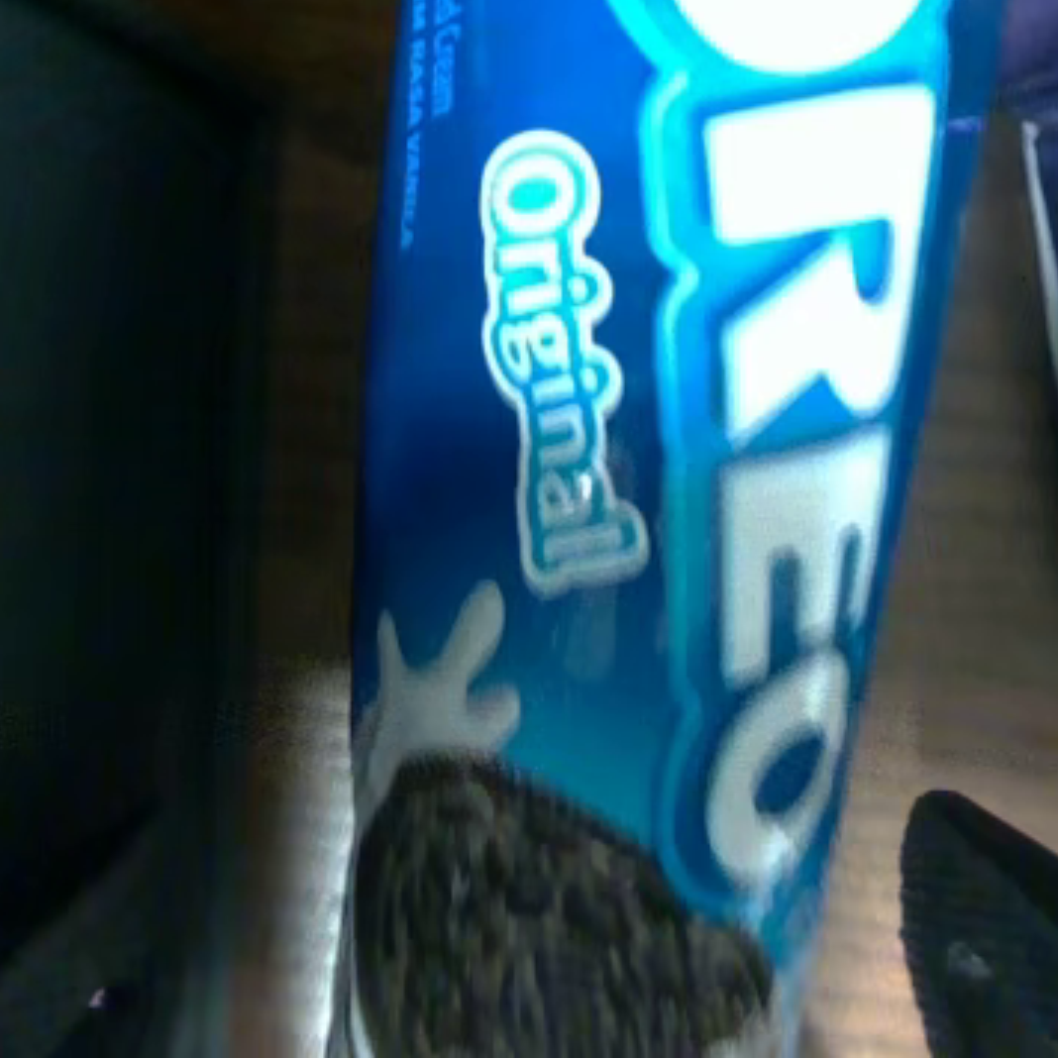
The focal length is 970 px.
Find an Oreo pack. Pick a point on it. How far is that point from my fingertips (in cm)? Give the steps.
Where the fingertips would meet: at (532, 873), depth ≈ 9.5 cm
Oreo pack: at (679, 153), depth ≈ 6.3 cm
Ahead = object depth − fingertip depth = 6.3 − 9.5 = -3.2 cm
Right of the fingertips ≈ 1.0 cm
Down from the fingertips ≈ -5.9 cm
Distance = √(ahead² + right² + down²) = √((-3.2)² + 1.0² + (-5.9)²) = 6.8 cm
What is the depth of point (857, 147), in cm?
6.4
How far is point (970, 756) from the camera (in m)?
0.11
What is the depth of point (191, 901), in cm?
12.4
